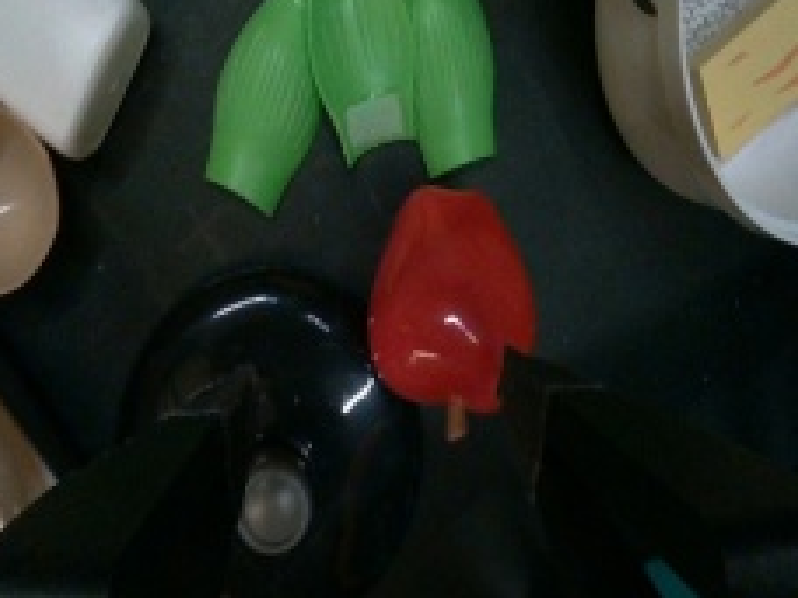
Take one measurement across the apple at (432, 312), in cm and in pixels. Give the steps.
Physical span ≈ 4.8 cm
Opposite edges: (369, 312), (533, 312)
Apparent span = 533 − 369 = 164 px
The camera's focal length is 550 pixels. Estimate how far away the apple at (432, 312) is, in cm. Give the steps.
Depth = focal length × physical span / apparent span = 550 × 4.8 / 164 = 16.1 cm
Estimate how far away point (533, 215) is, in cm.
19.7
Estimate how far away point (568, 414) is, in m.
0.110
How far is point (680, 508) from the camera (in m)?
0.078
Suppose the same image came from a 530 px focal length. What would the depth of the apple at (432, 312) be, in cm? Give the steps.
Depth = focal length × physical span / apparent span = 530 × 4.8 / 164 = 15.5 cm
